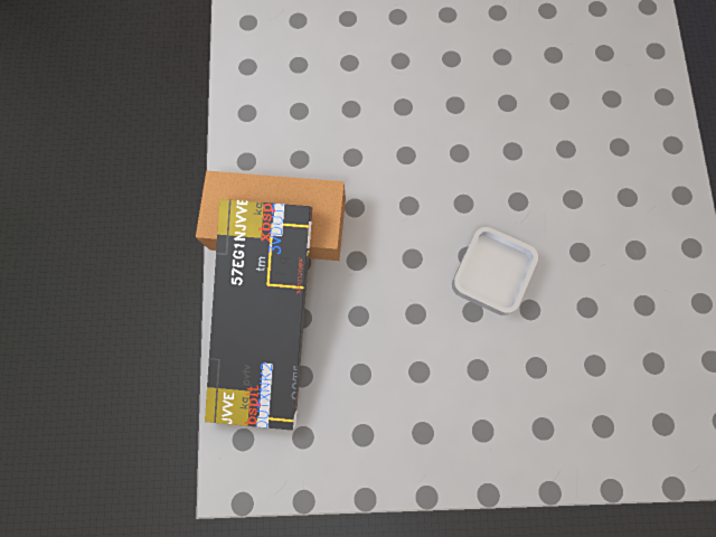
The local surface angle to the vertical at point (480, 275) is 90 deg.
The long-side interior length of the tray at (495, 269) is 6 cm.
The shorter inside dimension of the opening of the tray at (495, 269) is 6 cm.
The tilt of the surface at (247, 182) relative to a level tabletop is 0 deg.
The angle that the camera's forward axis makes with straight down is 13 deg.
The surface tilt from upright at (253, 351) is 74 deg.
